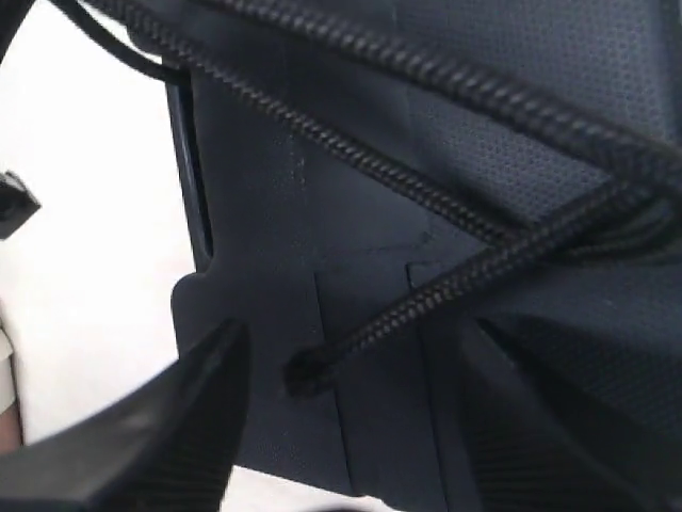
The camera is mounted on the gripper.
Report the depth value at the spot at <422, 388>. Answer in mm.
159 millimeters
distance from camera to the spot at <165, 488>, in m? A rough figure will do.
0.07 meters
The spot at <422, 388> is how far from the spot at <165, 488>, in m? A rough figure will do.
0.10 meters
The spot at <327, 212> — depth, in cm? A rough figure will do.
17 centimeters
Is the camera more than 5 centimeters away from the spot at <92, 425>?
Yes
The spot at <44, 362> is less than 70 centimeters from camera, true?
Yes
